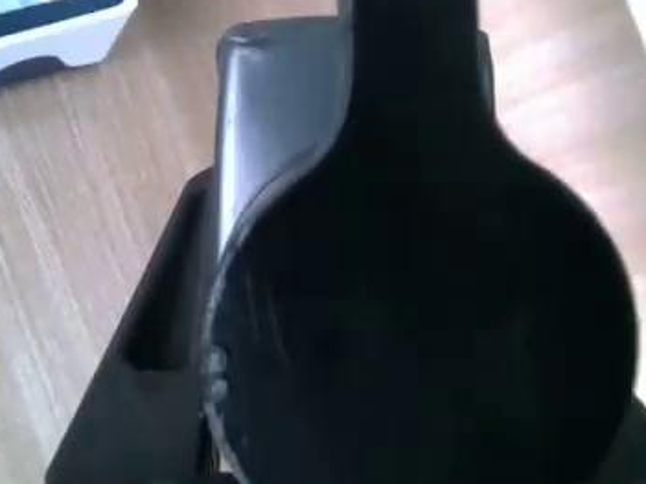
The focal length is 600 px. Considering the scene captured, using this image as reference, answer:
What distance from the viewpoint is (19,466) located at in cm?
28.2

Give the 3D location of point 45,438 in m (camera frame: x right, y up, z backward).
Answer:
(-0.138, -0.098, -0.291)

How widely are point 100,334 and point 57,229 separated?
6.1cm

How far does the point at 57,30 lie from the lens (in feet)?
0.92

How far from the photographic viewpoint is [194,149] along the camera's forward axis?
374 millimetres

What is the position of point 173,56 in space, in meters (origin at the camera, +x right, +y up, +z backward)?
(-0.097, 0.120, -0.378)

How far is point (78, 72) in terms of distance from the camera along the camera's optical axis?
336mm

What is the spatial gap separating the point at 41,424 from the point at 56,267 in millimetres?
79

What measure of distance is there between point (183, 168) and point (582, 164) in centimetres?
26.4

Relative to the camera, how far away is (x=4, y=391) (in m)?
0.28

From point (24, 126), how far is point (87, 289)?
0.312 feet

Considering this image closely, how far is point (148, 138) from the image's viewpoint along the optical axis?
0.36 meters

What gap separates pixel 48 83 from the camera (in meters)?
0.32

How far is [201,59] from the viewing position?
0.39m

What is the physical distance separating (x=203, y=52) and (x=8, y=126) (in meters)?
0.14

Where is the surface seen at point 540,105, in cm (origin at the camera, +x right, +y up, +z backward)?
(14.9, 9.5, -42.8)

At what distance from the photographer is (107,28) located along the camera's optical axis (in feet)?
1.00
